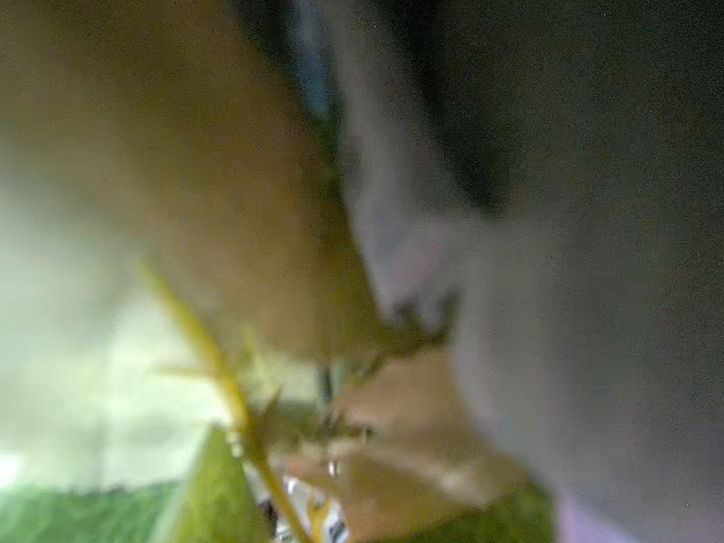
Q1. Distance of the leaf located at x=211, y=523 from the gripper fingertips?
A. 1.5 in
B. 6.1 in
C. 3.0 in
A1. A

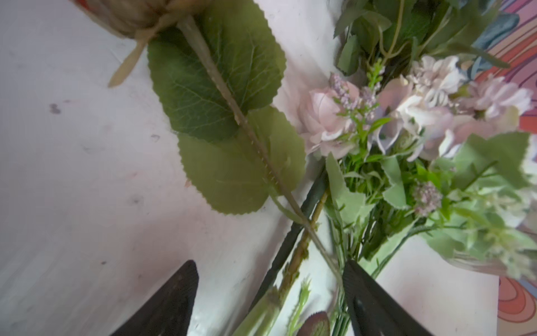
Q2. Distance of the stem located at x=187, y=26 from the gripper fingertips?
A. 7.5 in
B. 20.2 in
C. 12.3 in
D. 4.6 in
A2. D

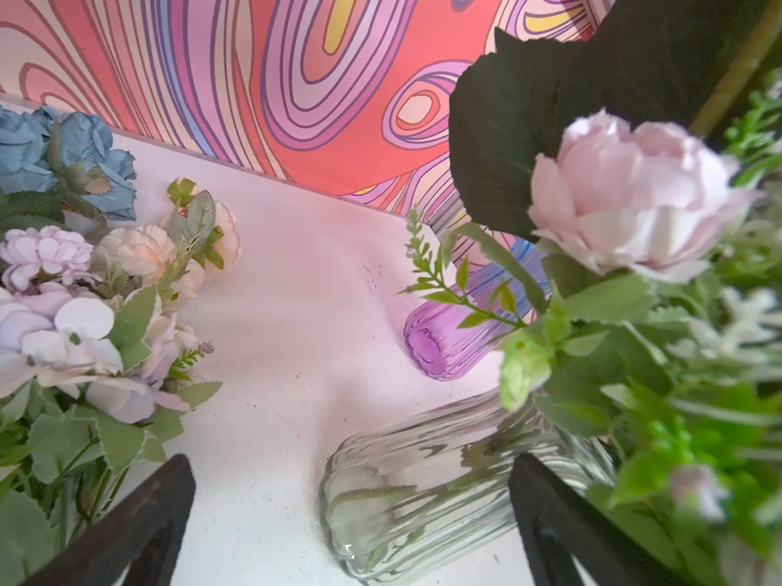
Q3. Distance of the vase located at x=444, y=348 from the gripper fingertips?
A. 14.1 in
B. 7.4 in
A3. A

